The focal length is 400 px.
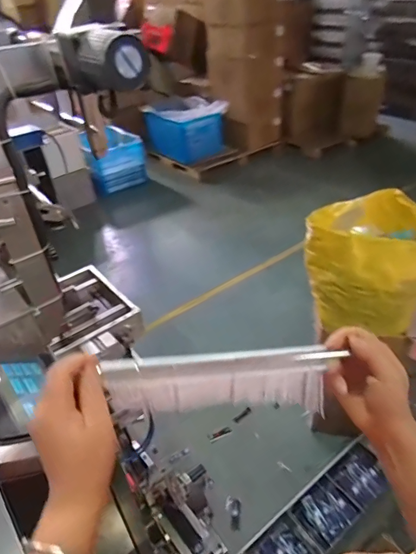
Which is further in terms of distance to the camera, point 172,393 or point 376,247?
point 376,247

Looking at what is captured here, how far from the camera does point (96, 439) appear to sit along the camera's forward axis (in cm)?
32.8

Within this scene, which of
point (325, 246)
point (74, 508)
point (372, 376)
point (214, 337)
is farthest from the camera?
point (214, 337)

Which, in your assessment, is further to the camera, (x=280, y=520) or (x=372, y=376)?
(x=280, y=520)

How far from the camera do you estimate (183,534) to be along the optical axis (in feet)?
3.173

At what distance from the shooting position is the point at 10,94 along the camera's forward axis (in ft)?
1.929

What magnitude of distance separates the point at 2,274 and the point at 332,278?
0.894 m

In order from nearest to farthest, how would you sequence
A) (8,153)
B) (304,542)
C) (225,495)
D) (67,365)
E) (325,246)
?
(67,365)
(8,153)
(304,542)
(325,246)
(225,495)

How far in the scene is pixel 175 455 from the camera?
1602 mm

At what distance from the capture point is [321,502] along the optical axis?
3.450 feet

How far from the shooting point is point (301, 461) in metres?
1.530

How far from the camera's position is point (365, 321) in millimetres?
1216

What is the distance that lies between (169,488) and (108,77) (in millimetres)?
940

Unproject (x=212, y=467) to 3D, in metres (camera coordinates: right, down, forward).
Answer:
(0.019, 0.763, 1.597)

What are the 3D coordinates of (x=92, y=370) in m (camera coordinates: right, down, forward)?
(-0.102, 0.083, 0.354)

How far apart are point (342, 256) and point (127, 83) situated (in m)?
0.859

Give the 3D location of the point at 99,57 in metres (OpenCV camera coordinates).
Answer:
(-0.133, -0.270, 0.498)

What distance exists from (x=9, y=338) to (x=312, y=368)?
0.534 m

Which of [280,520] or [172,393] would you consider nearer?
[172,393]

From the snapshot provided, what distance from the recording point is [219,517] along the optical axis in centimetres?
135.9

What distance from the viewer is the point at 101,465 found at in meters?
0.326

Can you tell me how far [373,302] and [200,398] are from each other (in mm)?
896

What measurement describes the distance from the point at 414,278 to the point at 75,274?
95.9 cm
